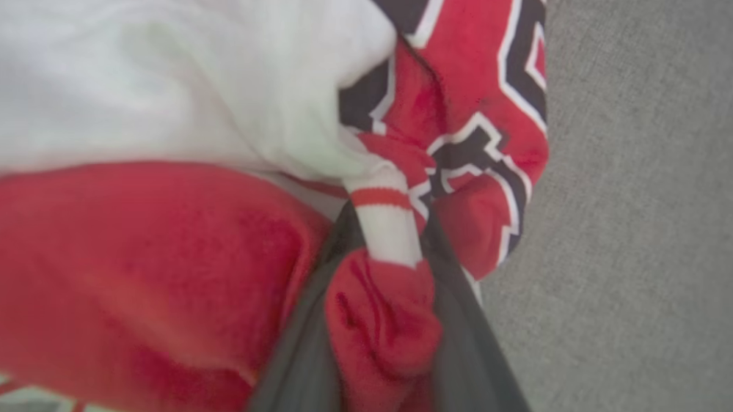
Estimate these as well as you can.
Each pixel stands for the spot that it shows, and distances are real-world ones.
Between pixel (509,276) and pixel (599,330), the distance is 40 mm.
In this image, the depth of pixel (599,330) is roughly 117 mm.
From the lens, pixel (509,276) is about 113 mm away.
